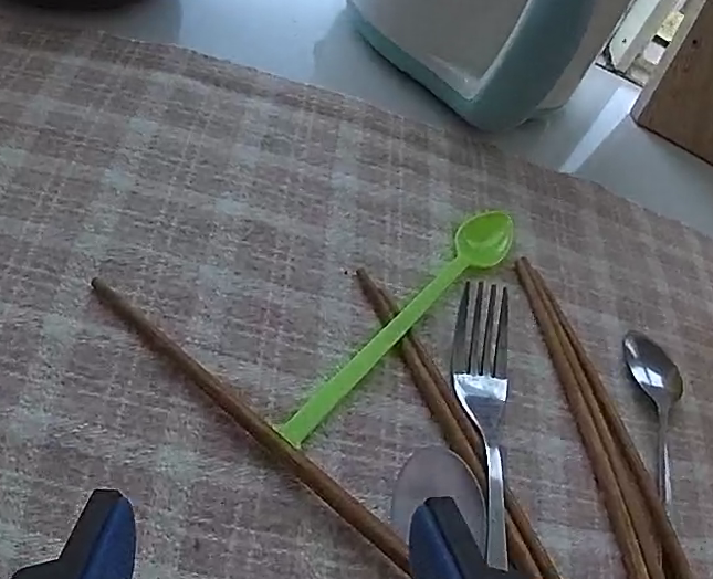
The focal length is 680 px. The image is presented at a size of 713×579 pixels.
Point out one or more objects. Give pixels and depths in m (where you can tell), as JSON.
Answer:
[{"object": "green plastic spoon", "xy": [392, 326], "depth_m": 0.265}, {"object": "metal fork", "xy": [486, 392], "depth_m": 0.268}, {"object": "clear plastic spoon", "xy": [437, 486]}, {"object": "metal spoon", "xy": [652, 381], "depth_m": 0.307}]

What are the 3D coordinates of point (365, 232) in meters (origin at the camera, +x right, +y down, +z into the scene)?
(0.004, -0.025, 0.302)

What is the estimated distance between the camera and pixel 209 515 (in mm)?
200

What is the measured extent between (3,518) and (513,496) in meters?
0.177

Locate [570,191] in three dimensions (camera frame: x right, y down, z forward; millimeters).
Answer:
(128, -59, 389)

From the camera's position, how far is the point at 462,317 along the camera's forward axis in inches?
11.45

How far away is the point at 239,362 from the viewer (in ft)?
0.781

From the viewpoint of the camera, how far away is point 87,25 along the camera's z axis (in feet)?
1.088

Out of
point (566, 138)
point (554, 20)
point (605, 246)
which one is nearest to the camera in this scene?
point (554, 20)

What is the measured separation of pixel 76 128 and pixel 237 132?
0.247 feet

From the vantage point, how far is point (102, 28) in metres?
0.335

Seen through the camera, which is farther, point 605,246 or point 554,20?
point 605,246

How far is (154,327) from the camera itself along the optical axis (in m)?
0.229

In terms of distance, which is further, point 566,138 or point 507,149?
point 566,138

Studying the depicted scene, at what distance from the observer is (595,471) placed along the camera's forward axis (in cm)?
26.8

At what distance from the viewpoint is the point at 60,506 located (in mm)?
183

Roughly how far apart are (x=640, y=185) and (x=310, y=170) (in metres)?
0.252

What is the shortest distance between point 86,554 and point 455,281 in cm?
23.4
